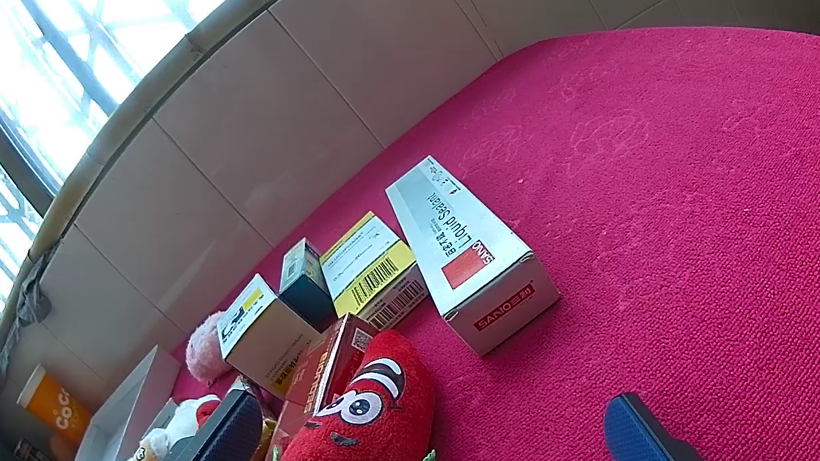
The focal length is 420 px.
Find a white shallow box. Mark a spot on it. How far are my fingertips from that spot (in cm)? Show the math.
Where the fingertips would meet: pixel (435, 399), depth ≈ 12.9 cm
White shallow box: pixel (487, 284), depth ≈ 15.0 cm
Forward = object depth − fingertip depth = 15.0 − 12.9 = 2.1 cm
Right of the fingertips ≈ 1.9 cm
Down from the fingertips ≈ -3.7 cm
Total distance = √(forward² + right² + down²) = √(2.1² + 1.9² + (-3.7)²) = 4.7 cm
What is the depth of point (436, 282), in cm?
17.2
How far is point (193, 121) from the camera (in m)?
0.42
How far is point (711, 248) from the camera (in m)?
0.13
